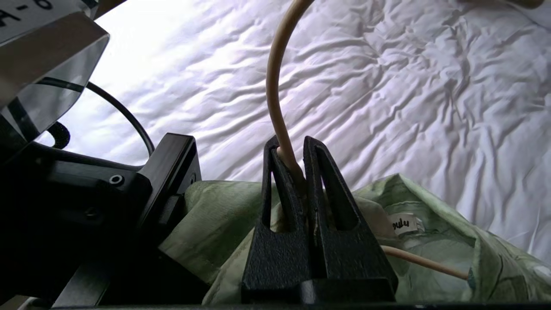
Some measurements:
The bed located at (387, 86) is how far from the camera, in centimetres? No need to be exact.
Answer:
59 cm.
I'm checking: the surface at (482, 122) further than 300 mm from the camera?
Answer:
Yes.
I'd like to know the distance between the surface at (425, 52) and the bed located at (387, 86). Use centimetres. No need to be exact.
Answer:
13 cm.
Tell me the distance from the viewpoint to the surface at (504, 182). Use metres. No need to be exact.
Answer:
0.51 m.
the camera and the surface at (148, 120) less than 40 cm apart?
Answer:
No.
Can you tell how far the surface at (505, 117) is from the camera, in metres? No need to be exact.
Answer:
0.56 m.
